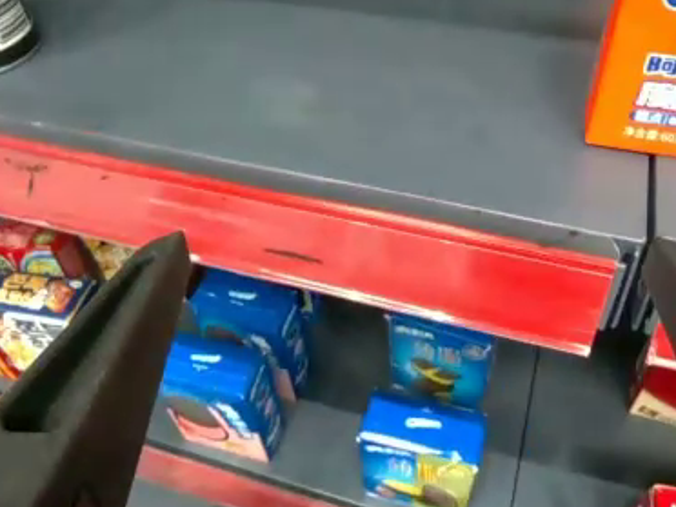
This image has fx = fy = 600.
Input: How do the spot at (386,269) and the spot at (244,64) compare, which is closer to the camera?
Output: Weighing the spot at (386,269) against the spot at (244,64) for camera distance, the nearer is the spot at (386,269).
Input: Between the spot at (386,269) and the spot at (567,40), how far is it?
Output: The estimated distance from the spot at (386,269) to the spot at (567,40) is 6.5in.
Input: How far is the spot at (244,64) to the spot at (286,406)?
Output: The spot at (244,64) and the spot at (286,406) are 15.4in apart.
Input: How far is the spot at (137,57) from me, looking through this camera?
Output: The photo places the spot at (137,57) at a depth of 12.7in.
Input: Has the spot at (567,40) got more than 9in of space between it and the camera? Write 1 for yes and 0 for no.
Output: 1
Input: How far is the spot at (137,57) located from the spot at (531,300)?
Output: A straight line from the spot at (137,57) to the spot at (531,300) would be 9.2in long.
